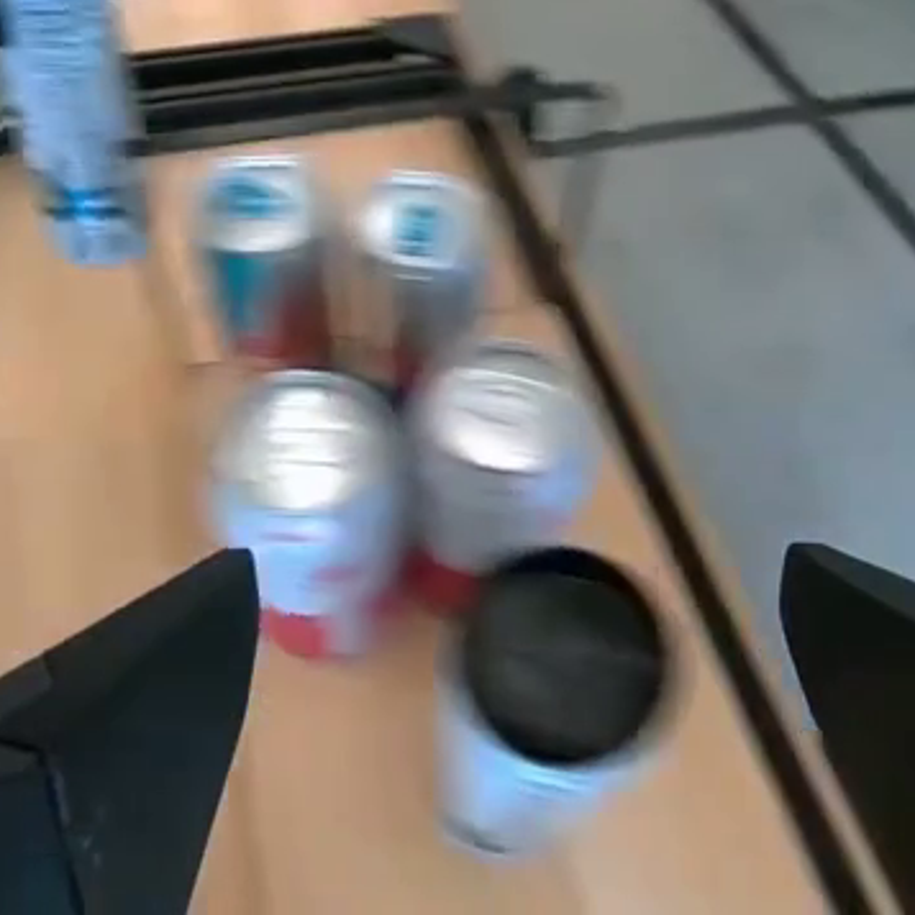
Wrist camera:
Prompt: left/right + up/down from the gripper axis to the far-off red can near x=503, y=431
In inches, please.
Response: Move 0.5 in to the right and 1.3 in down.

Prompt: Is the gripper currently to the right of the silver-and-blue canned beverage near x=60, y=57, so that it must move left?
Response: yes

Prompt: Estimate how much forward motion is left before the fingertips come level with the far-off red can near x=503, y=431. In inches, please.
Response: Something like 6.2 in.

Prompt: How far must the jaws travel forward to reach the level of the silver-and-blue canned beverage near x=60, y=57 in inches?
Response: Something like 10.9 in.

